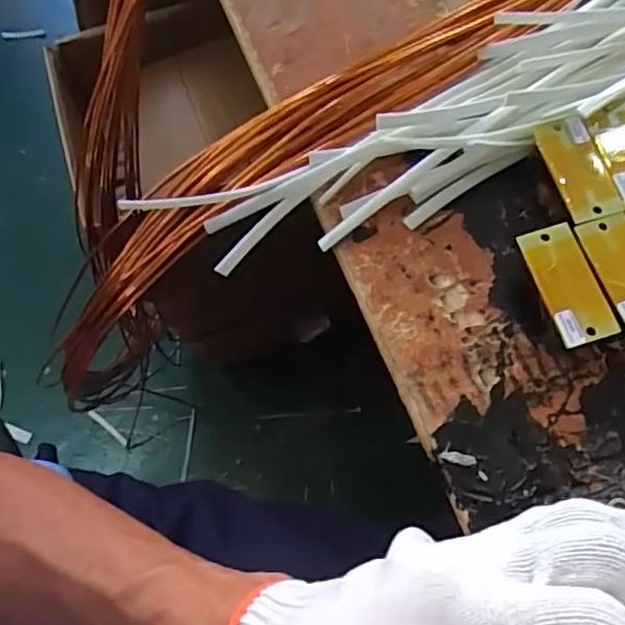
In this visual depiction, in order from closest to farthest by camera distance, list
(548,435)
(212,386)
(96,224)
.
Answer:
(548,435)
(96,224)
(212,386)

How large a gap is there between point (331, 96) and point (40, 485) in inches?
11.49

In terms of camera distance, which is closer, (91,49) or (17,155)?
(91,49)

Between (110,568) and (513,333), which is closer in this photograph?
(110,568)

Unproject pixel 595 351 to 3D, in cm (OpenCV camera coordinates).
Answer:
(16.5, 2.3, 35.6)

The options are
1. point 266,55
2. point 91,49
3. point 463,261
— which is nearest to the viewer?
point 463,261

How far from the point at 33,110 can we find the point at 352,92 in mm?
1243

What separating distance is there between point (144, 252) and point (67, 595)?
0.292 m

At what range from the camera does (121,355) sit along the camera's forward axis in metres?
0.896

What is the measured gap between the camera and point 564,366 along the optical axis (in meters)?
0.354

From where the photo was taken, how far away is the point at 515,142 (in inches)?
15.24

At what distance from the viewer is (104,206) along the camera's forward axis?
2.195 feet

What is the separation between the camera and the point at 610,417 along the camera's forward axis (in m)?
0.341

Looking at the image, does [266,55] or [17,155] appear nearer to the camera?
[266,55]

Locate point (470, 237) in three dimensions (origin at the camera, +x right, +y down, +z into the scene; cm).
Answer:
(10.0, -4.7, 39.1)

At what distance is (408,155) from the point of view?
41.3 centimetres

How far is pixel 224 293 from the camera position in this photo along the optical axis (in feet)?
3.055

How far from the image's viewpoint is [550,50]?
0.399 meters

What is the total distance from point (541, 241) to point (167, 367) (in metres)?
0.887

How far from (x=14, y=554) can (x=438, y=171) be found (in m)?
0.311

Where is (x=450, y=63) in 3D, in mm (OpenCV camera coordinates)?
(93, -167, 417)

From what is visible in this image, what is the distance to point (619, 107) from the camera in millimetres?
377

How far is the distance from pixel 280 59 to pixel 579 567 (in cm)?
39.0
